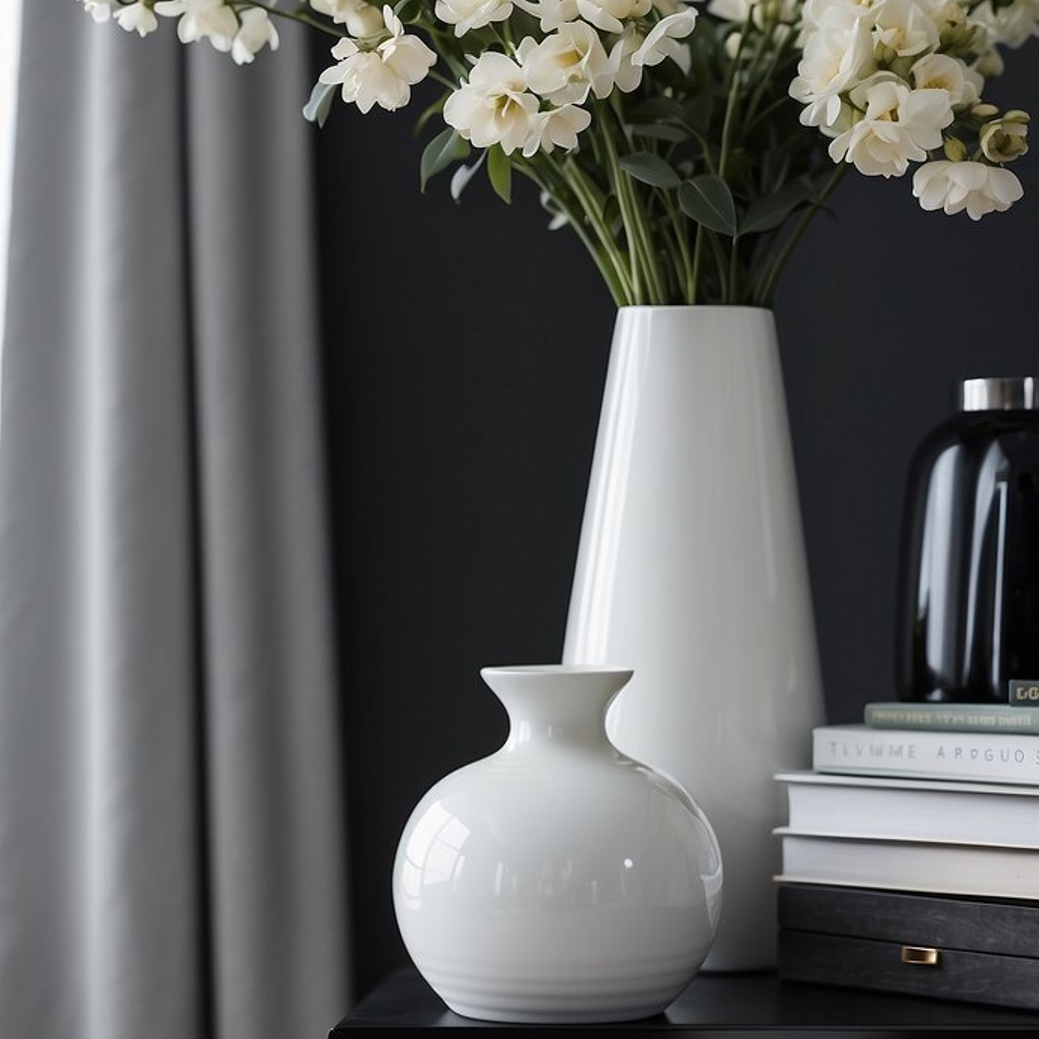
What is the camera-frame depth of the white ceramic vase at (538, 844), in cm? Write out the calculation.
Edge pixels: (558, 665), (558, 1025)
Real span across the line of sight ≈ 23.2 cm
Span in pixels = 1025 - 665 = 360 px
Focal length ≈ 1840 px
Distance = focal length · real span / span in pixels = 1840 · 23.2 / 360 = 118.6 cm
